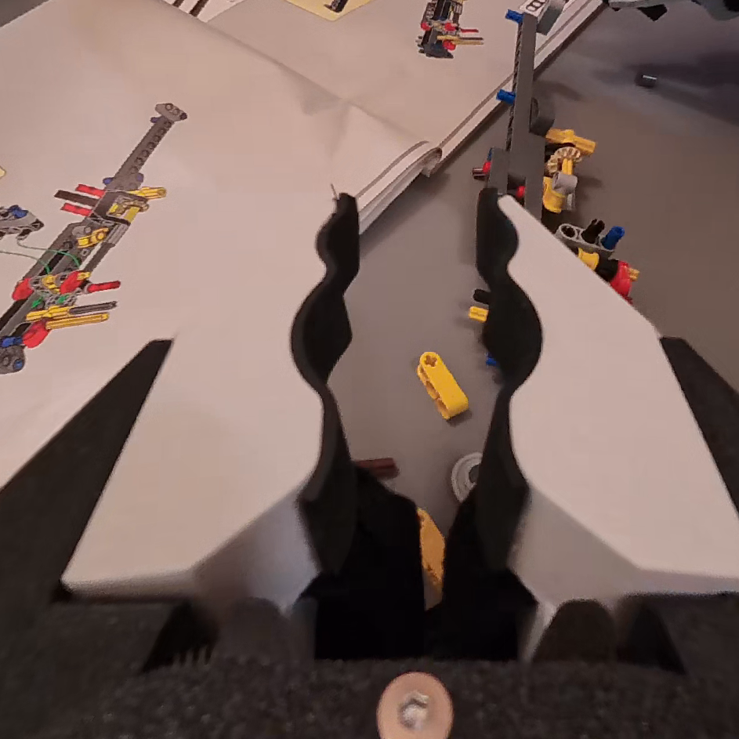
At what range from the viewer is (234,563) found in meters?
0.070

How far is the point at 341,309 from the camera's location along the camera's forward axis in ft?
0.349

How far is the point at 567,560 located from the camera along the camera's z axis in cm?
6.9

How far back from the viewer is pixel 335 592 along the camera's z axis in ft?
0.582

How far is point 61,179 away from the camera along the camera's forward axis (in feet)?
0.827
